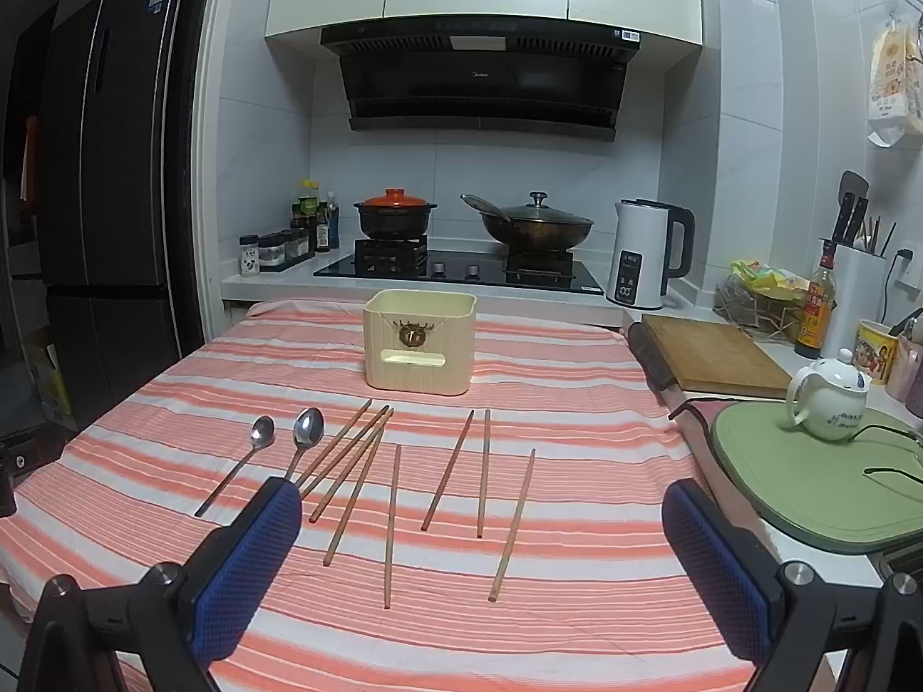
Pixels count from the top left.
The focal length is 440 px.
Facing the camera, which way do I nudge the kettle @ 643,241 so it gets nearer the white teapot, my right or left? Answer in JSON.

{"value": "left"}

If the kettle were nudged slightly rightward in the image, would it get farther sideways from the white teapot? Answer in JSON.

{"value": "no"}

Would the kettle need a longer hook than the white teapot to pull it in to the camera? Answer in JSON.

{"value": "yes"}

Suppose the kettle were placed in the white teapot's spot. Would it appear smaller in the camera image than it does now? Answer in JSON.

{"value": "no"}

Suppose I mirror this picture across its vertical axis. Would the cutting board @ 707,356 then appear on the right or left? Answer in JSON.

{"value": "left"}

